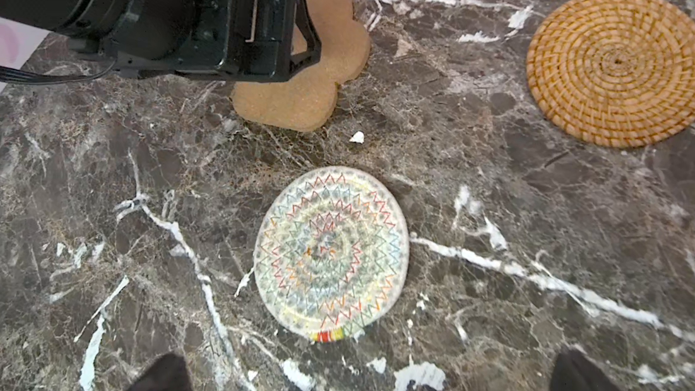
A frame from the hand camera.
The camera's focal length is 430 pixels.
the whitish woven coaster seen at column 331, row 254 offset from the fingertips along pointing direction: 15 centimeters.
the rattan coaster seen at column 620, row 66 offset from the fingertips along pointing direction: 20 centimeters.
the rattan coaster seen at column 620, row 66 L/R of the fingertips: Right.
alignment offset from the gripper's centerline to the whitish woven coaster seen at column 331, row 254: Left by 2 centimeters, down by 11 centimeters.
